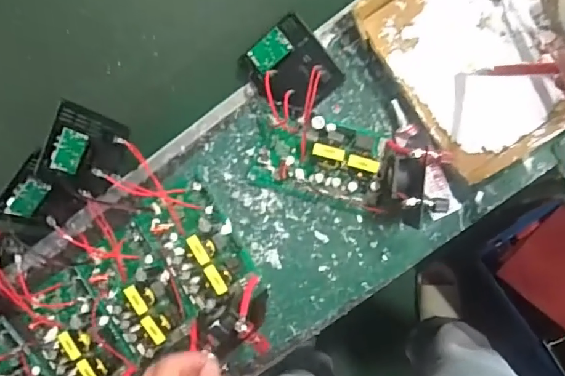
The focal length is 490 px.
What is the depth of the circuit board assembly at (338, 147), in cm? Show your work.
Edge pixels: (249, 49), (446, 213)
Physical size ≈ 28.1 cm
Size in the image = √((446 - 249)² + (213 - 49)²) = 256 px
Distance = focal length × physical size / size in the image = 490 × 28.1 / 256 = 53.8 cm
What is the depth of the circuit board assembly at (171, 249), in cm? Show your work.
Edge pixels: (45, 262), (252, 262)
Physical size ≈ 22.8 cm
Size in the image = 252 - 45 = 207 px
Distance = focal length × physical size / size in the image = 490 × 22.8 / 207 = 54.0 cm
